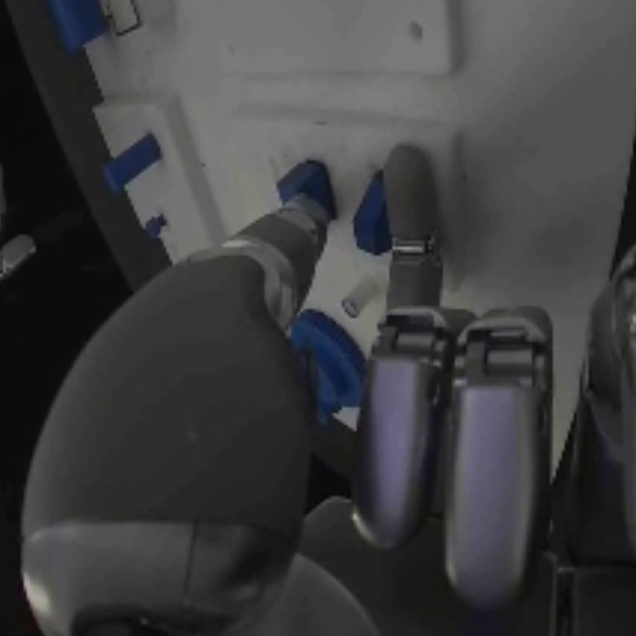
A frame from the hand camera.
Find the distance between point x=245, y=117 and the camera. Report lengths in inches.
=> ~6.9in
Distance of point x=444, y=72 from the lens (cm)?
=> ~10.0cm
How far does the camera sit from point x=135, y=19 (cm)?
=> ~16.9cm
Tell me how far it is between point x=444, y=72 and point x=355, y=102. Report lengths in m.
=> ~0.044m
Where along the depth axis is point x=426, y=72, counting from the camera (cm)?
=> ~10.3cm
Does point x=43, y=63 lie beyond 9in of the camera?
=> yes
